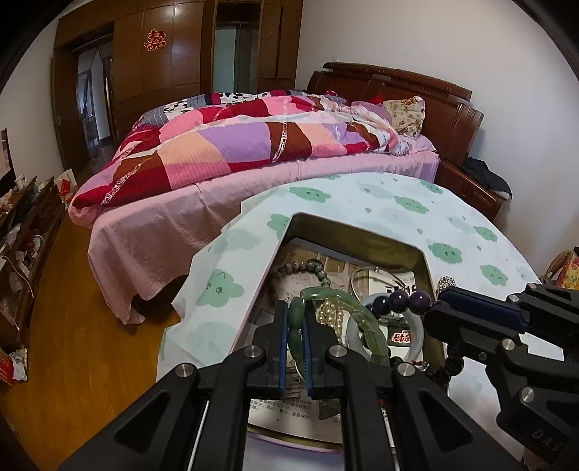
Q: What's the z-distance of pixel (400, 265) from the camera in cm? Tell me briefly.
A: Roughly 23.2 cm.
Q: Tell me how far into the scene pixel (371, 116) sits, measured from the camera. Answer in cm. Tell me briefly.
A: Estimated at 111.9 cm.
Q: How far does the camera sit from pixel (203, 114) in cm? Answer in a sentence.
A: It's roughly 79.2 cm from the lens.
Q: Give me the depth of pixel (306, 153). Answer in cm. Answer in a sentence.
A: Its depth is about 81.6 cm.
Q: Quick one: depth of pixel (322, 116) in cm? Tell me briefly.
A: Approximately 101.2 cm.
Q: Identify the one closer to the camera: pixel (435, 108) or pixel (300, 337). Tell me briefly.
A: Pixel (300, 337), I think.
